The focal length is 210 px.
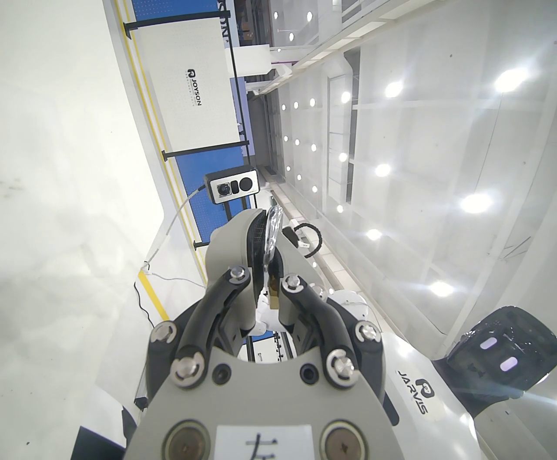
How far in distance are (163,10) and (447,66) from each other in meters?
4.401

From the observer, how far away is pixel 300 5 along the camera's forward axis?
210.81 inches

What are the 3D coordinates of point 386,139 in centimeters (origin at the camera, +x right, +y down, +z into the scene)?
(262.7, -206.9, 465.2)

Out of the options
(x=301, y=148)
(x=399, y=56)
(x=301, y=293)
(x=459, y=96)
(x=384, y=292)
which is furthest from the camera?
(x=301, y=148)

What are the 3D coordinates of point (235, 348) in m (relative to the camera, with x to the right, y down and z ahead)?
(-0.016, 0.053, 0.093)

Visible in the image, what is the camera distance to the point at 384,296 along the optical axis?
5.647m

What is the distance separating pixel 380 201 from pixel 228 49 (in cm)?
455.9

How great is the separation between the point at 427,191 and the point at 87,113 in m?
5.125

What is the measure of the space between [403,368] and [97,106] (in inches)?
29.44

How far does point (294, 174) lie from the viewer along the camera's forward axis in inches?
326.68

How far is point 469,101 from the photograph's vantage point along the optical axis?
3159 mm

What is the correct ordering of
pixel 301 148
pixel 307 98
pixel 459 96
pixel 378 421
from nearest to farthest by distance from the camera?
pixel 378 421 < pixel 459 96 < pixel 307 98 < pixel 301 148

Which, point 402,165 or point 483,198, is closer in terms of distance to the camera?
point 483,198

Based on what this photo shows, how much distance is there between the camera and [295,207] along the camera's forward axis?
8266 mm

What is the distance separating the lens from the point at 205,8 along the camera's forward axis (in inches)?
75.00

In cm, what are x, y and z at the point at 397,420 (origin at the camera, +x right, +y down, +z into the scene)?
(20.9, 31.5, 31.9)

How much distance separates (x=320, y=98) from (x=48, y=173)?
734.7 cm

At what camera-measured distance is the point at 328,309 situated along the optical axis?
0.080 m

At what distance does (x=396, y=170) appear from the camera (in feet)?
15.129

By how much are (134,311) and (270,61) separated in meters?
7.429

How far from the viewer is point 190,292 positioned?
2.788 meters

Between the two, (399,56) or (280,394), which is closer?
(280,394)

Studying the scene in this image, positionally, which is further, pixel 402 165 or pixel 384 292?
pixel 384 292
